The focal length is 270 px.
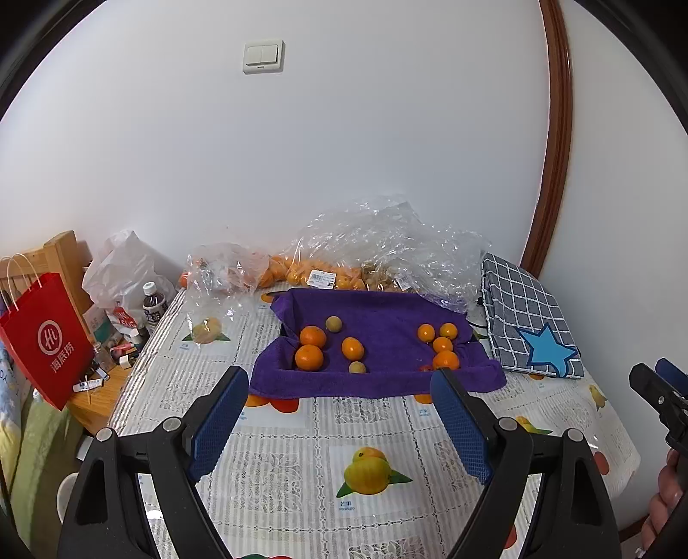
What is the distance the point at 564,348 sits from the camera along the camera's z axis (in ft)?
1.34

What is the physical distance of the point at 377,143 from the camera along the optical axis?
0.53m

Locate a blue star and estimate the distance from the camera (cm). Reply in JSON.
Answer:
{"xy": [550, 350], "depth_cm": 40.8}

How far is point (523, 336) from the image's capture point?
1.474ft

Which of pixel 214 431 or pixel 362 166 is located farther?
pixel 362 166

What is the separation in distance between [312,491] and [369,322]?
0.32 metres

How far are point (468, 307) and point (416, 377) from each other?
218mm

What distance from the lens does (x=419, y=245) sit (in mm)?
545

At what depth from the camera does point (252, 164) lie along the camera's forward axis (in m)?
0.53

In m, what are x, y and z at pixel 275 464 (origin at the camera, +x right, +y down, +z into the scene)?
(-0.074, 0.190, 0.254)

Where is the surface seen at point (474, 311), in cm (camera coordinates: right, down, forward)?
(30.5, 3.0, 54.3)

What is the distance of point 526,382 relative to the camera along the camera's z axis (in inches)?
14.56

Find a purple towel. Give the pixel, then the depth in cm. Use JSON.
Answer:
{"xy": [379, 318], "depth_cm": 50.0}

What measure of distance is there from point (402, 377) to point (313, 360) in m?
0.13

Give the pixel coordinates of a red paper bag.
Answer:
(43, 339)

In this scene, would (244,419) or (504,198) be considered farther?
(504,198)

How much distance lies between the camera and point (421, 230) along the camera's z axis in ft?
1.70

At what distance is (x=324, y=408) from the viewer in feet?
1.09

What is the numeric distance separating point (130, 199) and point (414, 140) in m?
0.75

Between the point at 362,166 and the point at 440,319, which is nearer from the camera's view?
the point at 440,319
